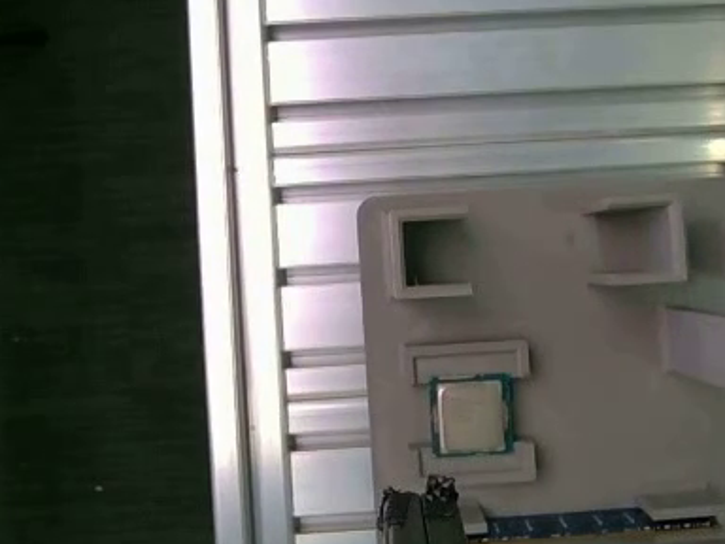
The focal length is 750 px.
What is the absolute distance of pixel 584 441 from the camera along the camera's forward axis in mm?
360

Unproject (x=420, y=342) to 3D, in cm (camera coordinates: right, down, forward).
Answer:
(2.8, 3.3, 35.9)

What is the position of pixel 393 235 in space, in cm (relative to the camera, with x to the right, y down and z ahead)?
(1.3, -1.6, 31.9)

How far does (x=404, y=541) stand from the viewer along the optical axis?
5.25 inches

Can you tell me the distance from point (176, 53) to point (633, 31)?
97.9 cm

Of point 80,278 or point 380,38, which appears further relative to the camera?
point 80,278

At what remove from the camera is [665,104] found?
1.192ft

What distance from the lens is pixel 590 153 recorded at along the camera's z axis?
364mm

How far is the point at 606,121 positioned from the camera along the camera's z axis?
0.36 m

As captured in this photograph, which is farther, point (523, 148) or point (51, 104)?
point (51, 104)

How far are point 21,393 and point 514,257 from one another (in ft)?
3.54

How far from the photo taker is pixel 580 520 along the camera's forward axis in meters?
0.35

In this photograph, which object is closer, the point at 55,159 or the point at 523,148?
the point at 523,148

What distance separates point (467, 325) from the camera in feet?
1.18

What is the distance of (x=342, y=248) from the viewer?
36.5 centimetres

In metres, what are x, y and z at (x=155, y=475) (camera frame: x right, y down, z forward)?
(-0.331, 0.324, 1.220)

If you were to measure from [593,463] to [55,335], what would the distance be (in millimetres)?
1051

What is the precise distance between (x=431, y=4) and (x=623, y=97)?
4.18 inches

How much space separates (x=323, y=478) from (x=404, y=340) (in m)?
0.08

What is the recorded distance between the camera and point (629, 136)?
364mm

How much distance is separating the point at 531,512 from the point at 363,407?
94 mm
